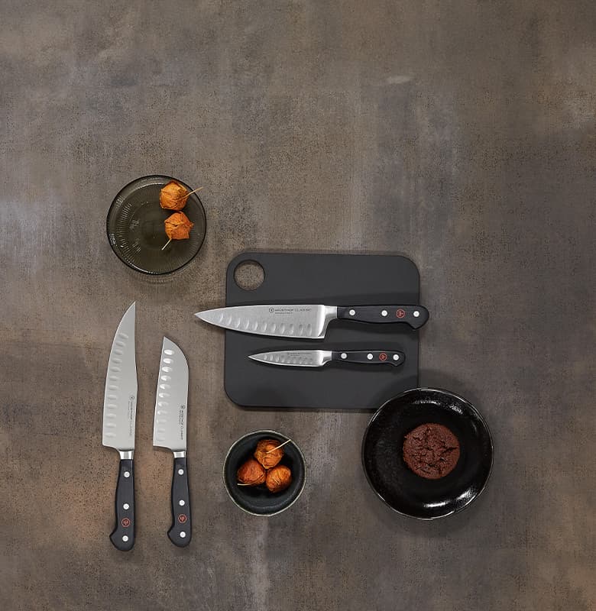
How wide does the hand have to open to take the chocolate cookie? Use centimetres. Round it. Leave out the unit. 7
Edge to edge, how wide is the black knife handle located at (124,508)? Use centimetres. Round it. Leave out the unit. 2
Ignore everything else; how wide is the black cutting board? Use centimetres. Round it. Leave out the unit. 25
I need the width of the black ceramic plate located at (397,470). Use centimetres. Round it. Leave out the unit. 16
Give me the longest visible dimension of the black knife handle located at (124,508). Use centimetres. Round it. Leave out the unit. 12
